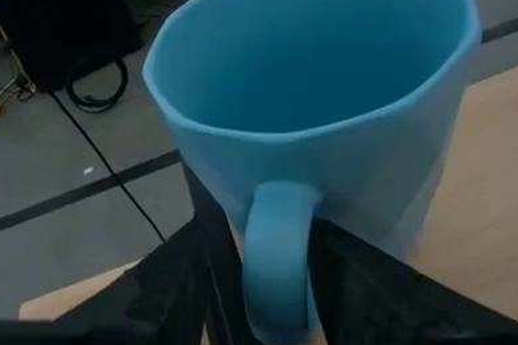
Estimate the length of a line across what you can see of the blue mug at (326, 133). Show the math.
Actual span ≈ 7.1 cm
Edges: (203, 186), (466, 74)
Apparent span = √((466 − 203)² + (186 − 74)²) = 286 px
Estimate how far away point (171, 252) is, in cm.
8.4
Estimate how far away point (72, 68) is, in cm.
230.4
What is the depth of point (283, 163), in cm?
10.1
